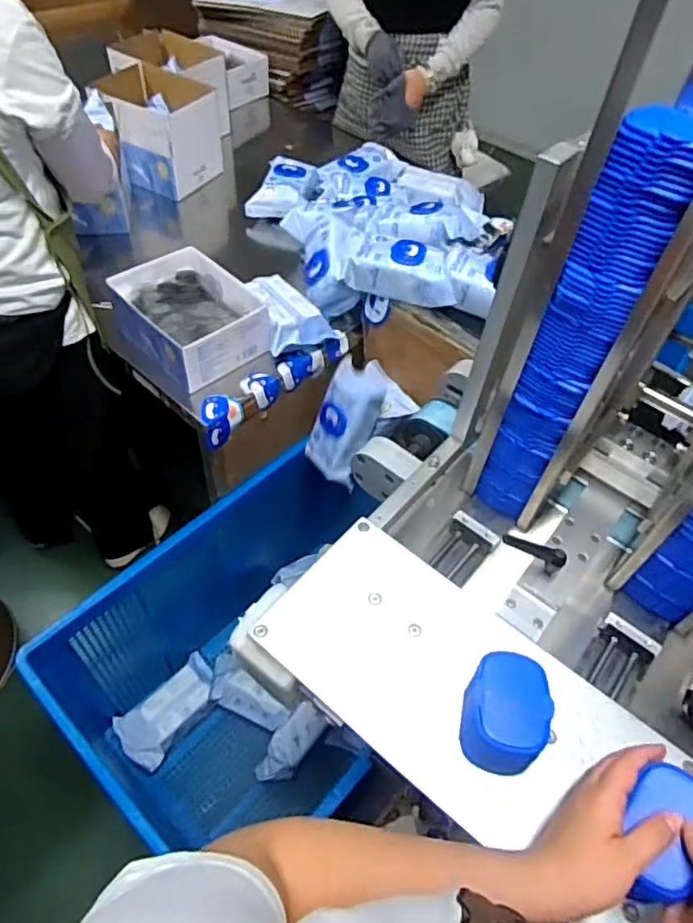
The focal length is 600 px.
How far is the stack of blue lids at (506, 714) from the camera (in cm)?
52.7
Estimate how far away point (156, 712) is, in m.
1.364
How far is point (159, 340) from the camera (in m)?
1.117
